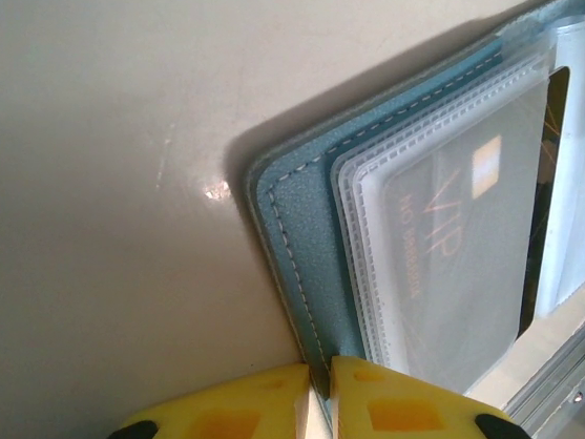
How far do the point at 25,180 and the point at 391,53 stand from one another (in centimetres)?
5.4

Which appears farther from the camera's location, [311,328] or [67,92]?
[311,328]

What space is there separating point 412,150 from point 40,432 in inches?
2.79

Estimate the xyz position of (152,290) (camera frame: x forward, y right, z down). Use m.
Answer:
(0.058, -0.019, 0.010)

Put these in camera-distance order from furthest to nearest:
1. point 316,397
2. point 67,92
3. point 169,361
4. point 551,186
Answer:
point 551,186 → point 316,397 → point 169,361 → point 67,92

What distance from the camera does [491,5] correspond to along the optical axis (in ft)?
0.251

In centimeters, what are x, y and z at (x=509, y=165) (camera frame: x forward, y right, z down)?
(9.7, 5.2, -1.3)

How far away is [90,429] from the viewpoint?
0.203ft

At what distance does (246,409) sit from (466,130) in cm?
6.6

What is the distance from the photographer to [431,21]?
0.224 feet

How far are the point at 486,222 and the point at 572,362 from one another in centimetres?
22.5

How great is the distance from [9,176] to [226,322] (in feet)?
0.124

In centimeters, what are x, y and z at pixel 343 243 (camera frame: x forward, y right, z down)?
(7.5, 0.9, 0.4)

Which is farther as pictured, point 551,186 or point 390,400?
point 551,186

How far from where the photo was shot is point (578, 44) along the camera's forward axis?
0.309 ft

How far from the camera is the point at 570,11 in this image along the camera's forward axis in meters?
0.092

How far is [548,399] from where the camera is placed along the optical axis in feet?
0.826

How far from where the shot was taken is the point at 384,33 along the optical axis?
2.47 inches

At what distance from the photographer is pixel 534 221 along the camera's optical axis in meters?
0.119

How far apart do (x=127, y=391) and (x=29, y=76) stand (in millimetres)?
46

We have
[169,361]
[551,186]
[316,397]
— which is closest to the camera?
[169,361]

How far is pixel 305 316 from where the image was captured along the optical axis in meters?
0.077

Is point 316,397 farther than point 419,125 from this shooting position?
Yes
